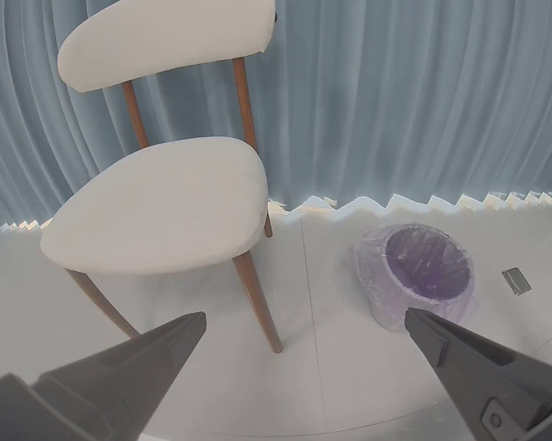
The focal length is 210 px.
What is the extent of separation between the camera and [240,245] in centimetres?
24.5

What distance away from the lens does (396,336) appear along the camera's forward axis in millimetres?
507

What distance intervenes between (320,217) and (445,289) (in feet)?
1.872

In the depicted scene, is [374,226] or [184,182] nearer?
[184,182]

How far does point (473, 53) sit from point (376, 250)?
0.745m

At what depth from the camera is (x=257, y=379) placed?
47.4 cm

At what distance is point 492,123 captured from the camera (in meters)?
0.536

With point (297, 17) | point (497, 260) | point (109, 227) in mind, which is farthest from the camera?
point (497, 260)

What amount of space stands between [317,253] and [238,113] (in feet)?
1.782

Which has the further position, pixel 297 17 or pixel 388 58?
pixel 388 58

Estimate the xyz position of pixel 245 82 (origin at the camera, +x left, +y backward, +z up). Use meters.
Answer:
(0.080, -0.457, 0.329)

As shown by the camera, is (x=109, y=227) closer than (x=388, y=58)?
Yes

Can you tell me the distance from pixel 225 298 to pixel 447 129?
3.240ft

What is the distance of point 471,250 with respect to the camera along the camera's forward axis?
665mm

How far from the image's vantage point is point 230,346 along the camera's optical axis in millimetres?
543

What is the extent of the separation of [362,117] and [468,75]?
425mm

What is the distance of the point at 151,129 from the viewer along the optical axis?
644 mm

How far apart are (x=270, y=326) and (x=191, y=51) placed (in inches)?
23.87

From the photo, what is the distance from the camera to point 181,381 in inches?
18.57

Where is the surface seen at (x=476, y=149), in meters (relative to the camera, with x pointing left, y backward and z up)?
(-0.825, -0.633, 0.291)

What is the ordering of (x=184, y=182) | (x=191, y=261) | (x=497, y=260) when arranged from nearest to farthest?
1. (x=191, y=261)
2. (x=184, y=182)
3. (x=497, y=260)

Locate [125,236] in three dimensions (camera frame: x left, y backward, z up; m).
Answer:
(0.204, -0.261, -0.023)

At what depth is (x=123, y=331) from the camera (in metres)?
0.433
